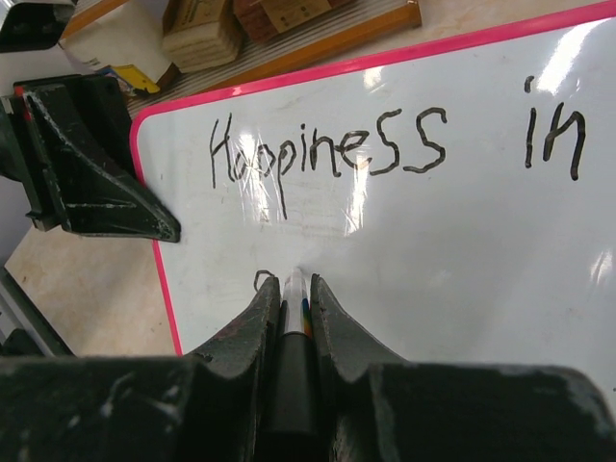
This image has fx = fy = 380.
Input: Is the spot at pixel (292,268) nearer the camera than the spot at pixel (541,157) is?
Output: No.
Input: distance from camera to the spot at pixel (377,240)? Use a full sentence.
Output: Looking through the camera, the spot at pixel (377,240) is about 19.8 cm away.
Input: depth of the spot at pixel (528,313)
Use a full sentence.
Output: In camera coordinates, the spot at pixel (528,313) has a depth of 17.2 cm.
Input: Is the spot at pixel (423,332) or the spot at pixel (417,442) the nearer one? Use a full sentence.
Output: Of the spot at pixel (423,332) and the spot at pixel (417,442), the camera is closer to the spot at pixel (417,442).
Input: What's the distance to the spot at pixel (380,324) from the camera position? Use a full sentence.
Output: Measured from the camera, the spot at pixel (380,324) is 20.7 cm away.
